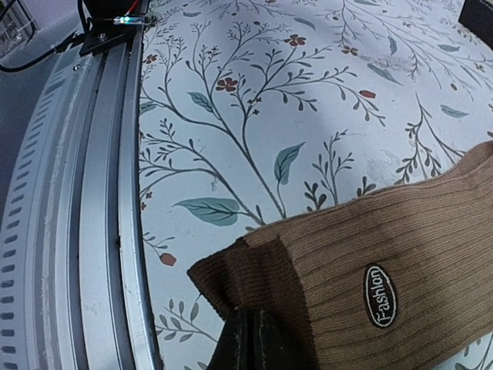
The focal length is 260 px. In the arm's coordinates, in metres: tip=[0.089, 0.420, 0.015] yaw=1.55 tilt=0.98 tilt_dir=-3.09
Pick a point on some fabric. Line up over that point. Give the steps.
Fabric: at (389, 265)
Where the gripper would land: (253, 318)
Offset right in the image ~ 0.057 m
Offset up in the image ~ 0.014 m
Image right, in the arm's axes = (cos(yaw), sin(yaw)) = (cos(1.55), sin(1.55)) = (0.021, 1.000)
Image up, in the arm's axes = (-sin(yaw), cos(yaw)) = (-1.000, 0.021)
Move = offset right * image right + offset up * image up = 0.057 * (0.021, 1.000) + 0.014 * (-1.000, 0.021) = (-0.013, 0.057) m
New position = tip + move = (0.089, 0.420) + (-0.013, 0.057) = (0.076, 0.477) m
Distance to move = sqrt((-0.013)**2 + 0.057**2) = 0.058 m
Lined up already (within 0.02 m)? 0.058 >= 0.02, so no
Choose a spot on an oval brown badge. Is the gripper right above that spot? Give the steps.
Oval brown badge: at (380, 294)
Where the gripper would land: (253, 318)
Offset right in the image ~ 0.052 m
Offset up in the image ~ 0.003 m
Image right, in the arm's axes = (cos(yaw), sin(yaw)) = (cos(1.55), sin(1.55)) = (0.021, 1.000)
Image up, in the arm's axes = (-sin(yaw), cos(yaw)) = (-1.000, 0.021)
Move = offset right * image right + offset up * image up = 0.052 * (0.021, 1.000) + 0.003 * (-1.000, 0.021) = (-0.002, 0.052) m
New position = tip + move = (0.089, 0.420) + (-0.002, 0.052) = (0.087, 0.472) m
Distance to move = sqrt((-0.002)**2 + 0.052**2) = 0.052 m
Lined up (within 0.02 m)? 0.052 >= 0.02, so no
